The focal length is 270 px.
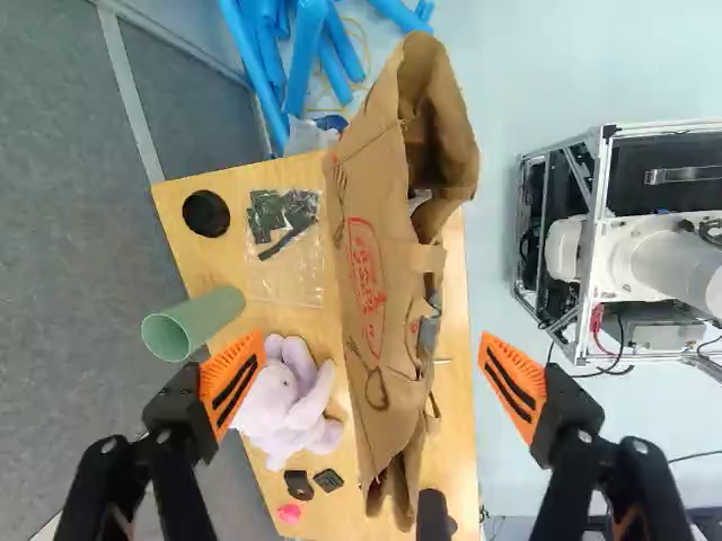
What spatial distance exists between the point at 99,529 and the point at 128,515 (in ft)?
0.077

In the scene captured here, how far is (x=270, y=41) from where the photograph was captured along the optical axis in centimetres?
94.7

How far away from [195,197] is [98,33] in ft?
1.232

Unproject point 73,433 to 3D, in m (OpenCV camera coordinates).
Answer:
(-0.481, 0.248, 0.417)

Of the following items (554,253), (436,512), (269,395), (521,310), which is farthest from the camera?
(521,310)

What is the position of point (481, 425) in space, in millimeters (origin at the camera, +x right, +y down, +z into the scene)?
(583, 762, 1404)

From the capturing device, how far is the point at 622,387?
47.75 inches

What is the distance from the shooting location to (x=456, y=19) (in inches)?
36.01

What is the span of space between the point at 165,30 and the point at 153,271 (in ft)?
2.005

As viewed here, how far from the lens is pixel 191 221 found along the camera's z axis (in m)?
0.521

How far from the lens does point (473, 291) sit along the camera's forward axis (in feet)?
3.920

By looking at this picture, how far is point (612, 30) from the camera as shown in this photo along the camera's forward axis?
0.851m

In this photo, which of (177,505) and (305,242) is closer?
(177,505)

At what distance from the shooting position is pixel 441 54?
0.538ft

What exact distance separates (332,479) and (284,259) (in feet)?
1.947

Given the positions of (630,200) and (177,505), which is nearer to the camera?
(177,505)

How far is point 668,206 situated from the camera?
22.16 inches

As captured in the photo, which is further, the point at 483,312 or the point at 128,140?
the point at 483,312

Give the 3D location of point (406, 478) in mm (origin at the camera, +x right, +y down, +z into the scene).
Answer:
(32, 176, 237)

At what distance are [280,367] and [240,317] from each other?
7.07 inches

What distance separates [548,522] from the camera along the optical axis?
7.7 cm

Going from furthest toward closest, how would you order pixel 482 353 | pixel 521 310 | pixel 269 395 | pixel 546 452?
1. pixel 521 310
2. pixel 269 395
3. pixel 482 353
4. pixel 546 452

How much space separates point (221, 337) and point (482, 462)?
5.129 ft
